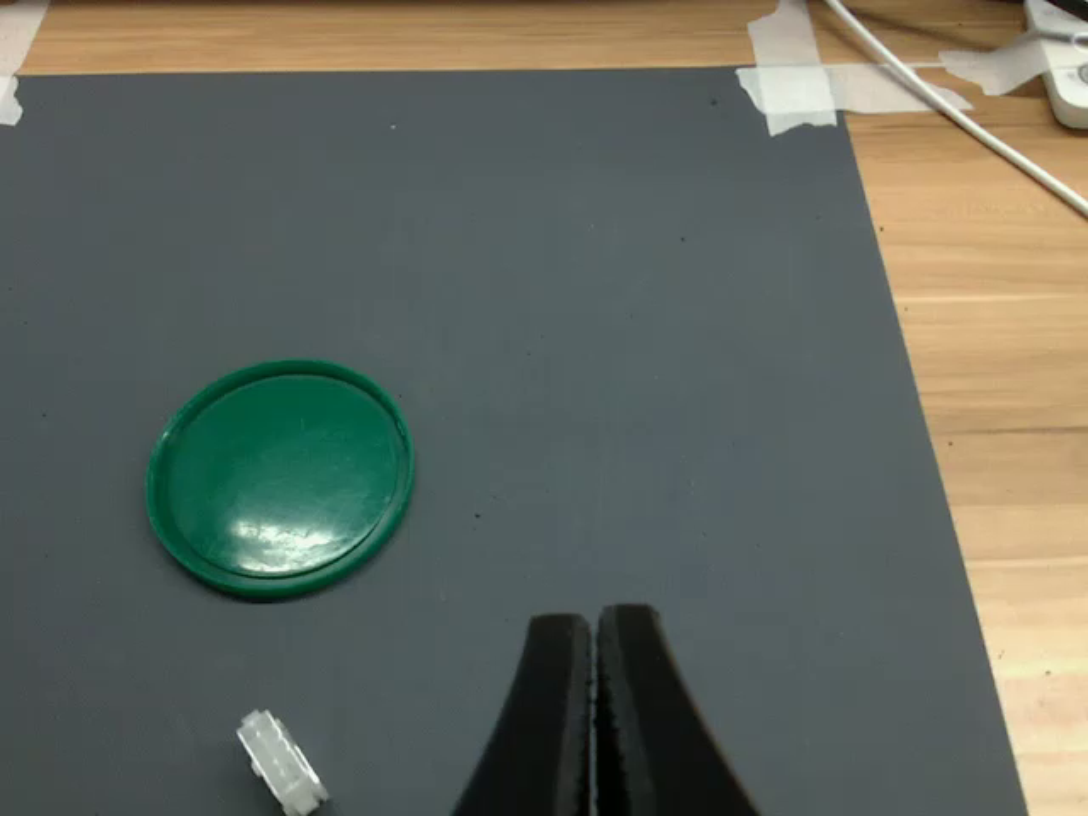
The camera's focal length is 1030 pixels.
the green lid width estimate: 8.6 centimetres
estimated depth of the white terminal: 27.9 centimetres
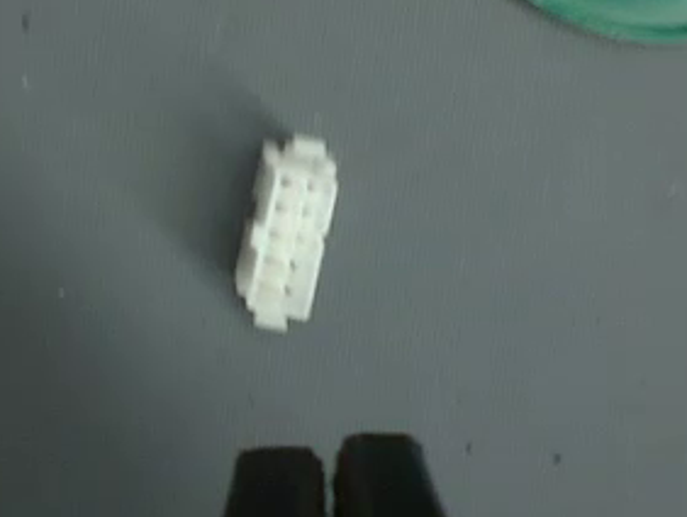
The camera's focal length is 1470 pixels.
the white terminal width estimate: 1.3 centimetres
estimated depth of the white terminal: 22.9 centimetres
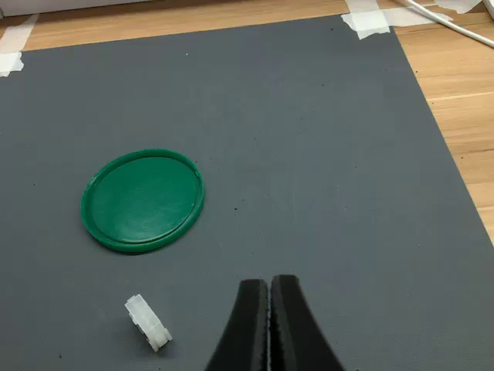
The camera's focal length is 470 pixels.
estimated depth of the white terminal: 25.7 centimetres
